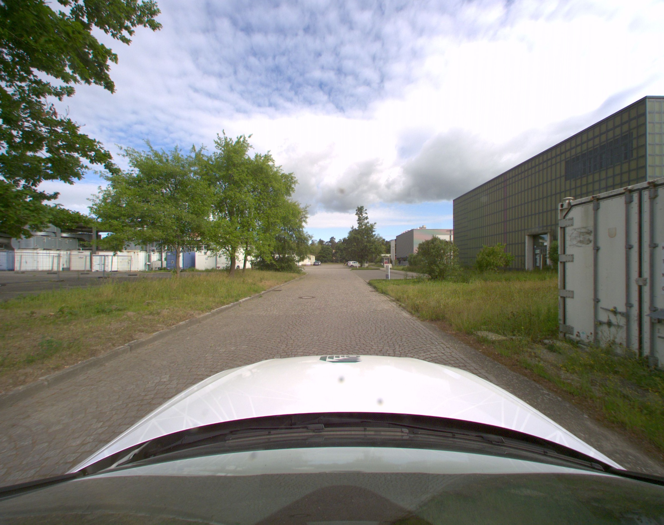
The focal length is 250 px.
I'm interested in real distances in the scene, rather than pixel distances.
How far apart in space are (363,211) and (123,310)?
5267 cm

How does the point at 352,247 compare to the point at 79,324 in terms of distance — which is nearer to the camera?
the point at 79,324

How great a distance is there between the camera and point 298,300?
34.2ft

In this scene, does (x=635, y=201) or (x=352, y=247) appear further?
(x=352, y=247)

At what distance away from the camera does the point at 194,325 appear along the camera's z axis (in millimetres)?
6423

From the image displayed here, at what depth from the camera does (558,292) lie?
4614 millimetres

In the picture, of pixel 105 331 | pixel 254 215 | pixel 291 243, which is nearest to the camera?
pixel 105 331

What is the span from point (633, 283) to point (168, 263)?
41.5 m

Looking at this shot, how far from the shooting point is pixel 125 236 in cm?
1129

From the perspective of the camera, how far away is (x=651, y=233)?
3283 mm

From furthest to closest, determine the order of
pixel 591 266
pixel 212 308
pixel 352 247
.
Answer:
pixel 352 247, pixel 212 308, pixel 591 266

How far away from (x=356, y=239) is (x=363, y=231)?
482cm

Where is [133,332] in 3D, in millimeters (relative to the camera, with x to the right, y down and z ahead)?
(-4062, 1416, 4960)

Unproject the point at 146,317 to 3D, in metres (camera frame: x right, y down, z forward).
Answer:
(-4.49, 1.32, 5.88)

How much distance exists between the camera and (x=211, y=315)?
7320 millimetres

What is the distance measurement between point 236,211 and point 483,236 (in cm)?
2691

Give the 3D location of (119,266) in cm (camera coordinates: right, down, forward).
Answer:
(-3013, 80, 3451)

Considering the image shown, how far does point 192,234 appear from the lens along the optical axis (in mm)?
14987

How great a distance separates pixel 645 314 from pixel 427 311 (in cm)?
400

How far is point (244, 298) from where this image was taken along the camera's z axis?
10.3 metres

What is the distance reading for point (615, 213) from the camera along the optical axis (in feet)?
12.2

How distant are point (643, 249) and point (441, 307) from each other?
12.7ft

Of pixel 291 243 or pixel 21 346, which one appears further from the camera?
pixel 291 243
